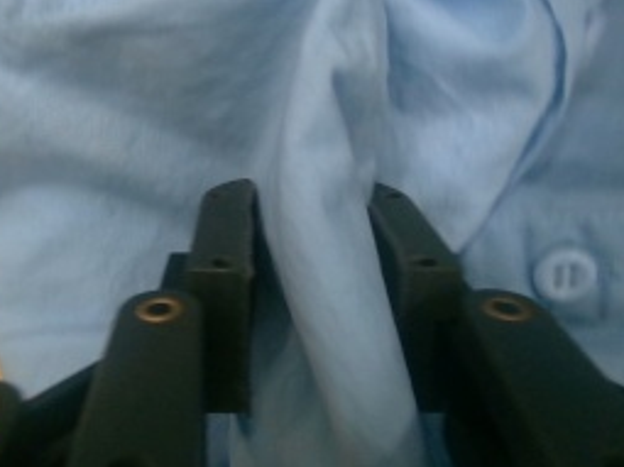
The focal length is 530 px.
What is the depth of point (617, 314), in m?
0.094
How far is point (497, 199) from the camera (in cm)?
10.2
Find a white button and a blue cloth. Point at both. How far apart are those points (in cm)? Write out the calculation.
White button: at (566, 270), depth ≈ 9.6 cm
Blue cloth: at (490, 55), depth ≈ 10.6 cm
Gap across the image ≈ 4.3 cm
Depth gap = 10.6 − 9.6 = 1.0 cm
Straight-line distance = √(gap across the image² + depth gap²) = √(4.3² + 1.0²) = 4.4 cm
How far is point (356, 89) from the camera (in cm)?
9.8
